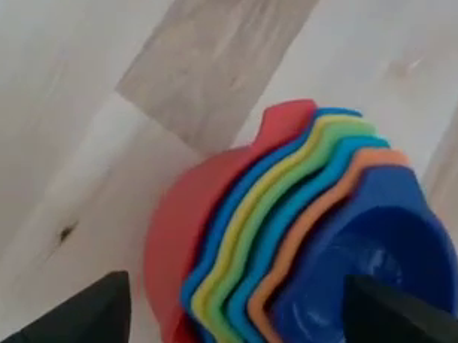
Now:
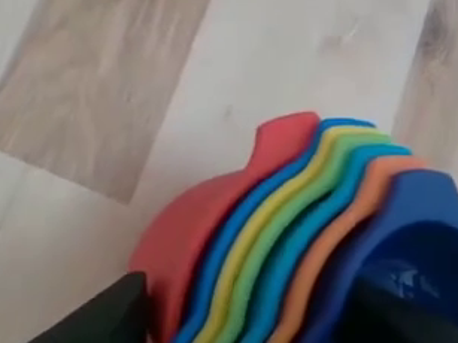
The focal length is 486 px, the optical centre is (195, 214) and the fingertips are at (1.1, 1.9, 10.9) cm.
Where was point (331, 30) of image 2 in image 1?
[399, 59]
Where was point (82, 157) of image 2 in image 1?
[190, 121]
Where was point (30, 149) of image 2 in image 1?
[153, 107]
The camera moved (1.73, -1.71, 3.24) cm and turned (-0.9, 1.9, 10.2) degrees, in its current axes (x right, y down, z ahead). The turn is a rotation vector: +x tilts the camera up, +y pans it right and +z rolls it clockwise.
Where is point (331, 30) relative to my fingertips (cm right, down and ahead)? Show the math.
In image 1: (399, 59)
Lens distortion: small
With the camera's turn undone = (399, 59) rotated by (0.9, -1.9, -10.2) degrees = (351, 20)
Disparity in x = 351 − 331 = 20 px
Pixels from centre = 351 − 195 = 156 px
Depth = (focal length × move right − pixels from centre × move ahead) ÷ disparity = (486 × 1.73 − 156 × 3.24) ÷ 20 = (840.78 − 505.44) ÷ 20 = 335.34 ÷ 20 = 16.8 cm
Right of the camera = (x − centre x) × depth ÷ focal length = (331 − 195) × 16.8 ÷ 486 = 4.7 cm
Down from the camera = (y − centre y) × depth ÷ focal length = (30 − 214) × 16.8 ÷ 486 = -6.4 cm
Offset = (right, down, depth) − fingertips = (4.7, -6.4, 16.8) − (1.1, 1.9, 10.9) = (3.6, -8.3, 5.9) cm
Would closing now pinch that exact spot? no
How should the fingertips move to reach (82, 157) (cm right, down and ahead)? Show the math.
In image 1: (190, 121)
Lens distortion: small
With the camera's turn undone = (190, 121) rotated by (0.9, -1.9, -10.2) degrees = (157, 117)
Disparity in x = 157 − 82 = 75 px
Pixels from centre = 157 − 195 = -38 px
Depth = (focal length × move right − pixels from centre × move ahead) ÷ disparity = (486 × 1.73 − (-38) × 3.24) ÷ 75 = (840.78 − (-123.12)) ÷ 75 = 963.9 ÷ 75 = 12.9 cm
Right of the camera = (x − centre x) × depth ÷ focal length = (82 − 195) × 12.9 ÷ 486 = -3.0 cm
Down from the camera = (y − centre y) × depth ÷ focal length = (157 − 214) × 12.9 ÷ 486 = -1.5 cm
Offset = (right, down, depth) − fingertips = (-3.0, -1.5, 12.9) − (1.1, 1.9, 10.9) = (-4.1, -3.4, 2.0) cm
Would closing now pinch that exact spot? no
